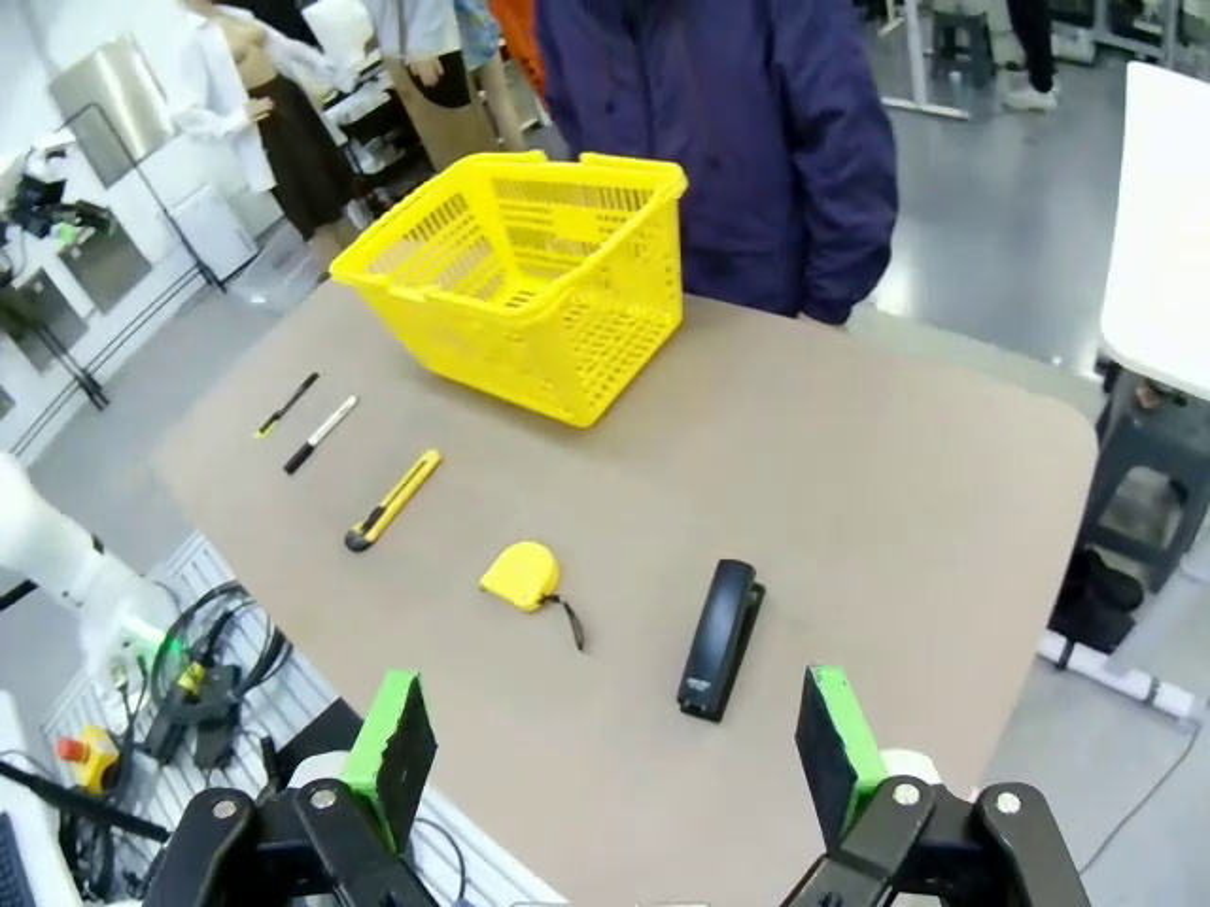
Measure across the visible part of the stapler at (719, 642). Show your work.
True span ≈ 11.8 cm
Endpoints: (695, 714), (746, 564)
Span in pixels = sqrt((746 - 695)^2 + (714 - 564)^2) = 158 px
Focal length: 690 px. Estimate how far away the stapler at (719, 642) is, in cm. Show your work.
Depth = focal length * true span / span in pixels = 690 * 11.8 / 158 = 51.5 cm
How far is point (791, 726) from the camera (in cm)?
46.7
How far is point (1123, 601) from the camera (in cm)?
117.5
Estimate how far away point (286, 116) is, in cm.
205.3
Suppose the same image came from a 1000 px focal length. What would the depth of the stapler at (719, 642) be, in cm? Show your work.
Depth = focal length * true span / span in pixels = 1000 * 11.8 / 158 = 74.7 cm
